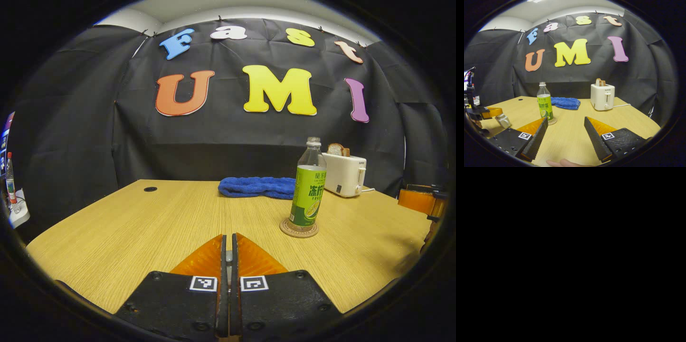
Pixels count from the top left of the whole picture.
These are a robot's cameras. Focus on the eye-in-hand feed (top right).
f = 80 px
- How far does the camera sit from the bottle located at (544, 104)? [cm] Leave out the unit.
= 27.7
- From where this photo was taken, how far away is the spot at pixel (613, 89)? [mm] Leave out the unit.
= 378
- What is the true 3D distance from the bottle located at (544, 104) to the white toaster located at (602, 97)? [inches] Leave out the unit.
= 11.8
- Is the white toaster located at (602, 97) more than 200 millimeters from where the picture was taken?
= yes
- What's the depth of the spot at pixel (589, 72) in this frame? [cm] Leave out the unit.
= 62.5
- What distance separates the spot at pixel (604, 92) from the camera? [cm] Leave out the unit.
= 38.1
